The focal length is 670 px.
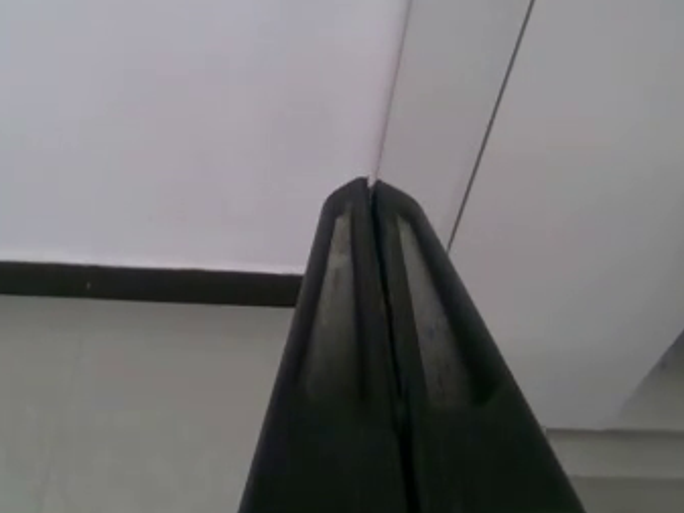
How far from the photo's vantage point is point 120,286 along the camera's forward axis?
3.186 ft

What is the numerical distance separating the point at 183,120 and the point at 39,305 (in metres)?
0.397

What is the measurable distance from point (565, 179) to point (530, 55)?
0.124m

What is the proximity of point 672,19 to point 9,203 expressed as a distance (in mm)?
796

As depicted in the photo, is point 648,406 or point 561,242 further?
point 648,406

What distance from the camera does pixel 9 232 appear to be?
89.4 cm

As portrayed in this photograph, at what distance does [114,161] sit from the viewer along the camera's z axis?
829 millimetres

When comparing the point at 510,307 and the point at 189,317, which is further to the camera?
the point at 189,317

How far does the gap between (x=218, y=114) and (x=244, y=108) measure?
0.033 meters

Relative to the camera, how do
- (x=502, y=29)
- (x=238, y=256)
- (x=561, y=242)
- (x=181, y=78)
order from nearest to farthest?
(x=502, y=29), (x=561, y=242), (x=181, y=78), (x=238, y=256)

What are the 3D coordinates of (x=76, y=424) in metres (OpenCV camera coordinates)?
(-0.358, 0.226, 0.872)

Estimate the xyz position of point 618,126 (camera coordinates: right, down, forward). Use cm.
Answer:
(20.7, -9.8, 49.9)

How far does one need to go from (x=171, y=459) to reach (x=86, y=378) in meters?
0.173

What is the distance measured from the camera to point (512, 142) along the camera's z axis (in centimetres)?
49.9

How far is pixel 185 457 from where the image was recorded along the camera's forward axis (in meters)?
0.869

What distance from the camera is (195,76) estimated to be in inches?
29.89

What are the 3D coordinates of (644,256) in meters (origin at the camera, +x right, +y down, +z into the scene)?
(0.274, 0.000, 0.607)

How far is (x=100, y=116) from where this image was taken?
78.3cm

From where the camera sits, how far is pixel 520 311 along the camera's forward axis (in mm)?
650

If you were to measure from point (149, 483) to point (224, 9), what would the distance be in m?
0.590

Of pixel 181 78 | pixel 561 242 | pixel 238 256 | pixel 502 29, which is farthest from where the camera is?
pixel 238 256

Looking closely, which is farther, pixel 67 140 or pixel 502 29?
pixel 67 140

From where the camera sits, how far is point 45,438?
2.799ft
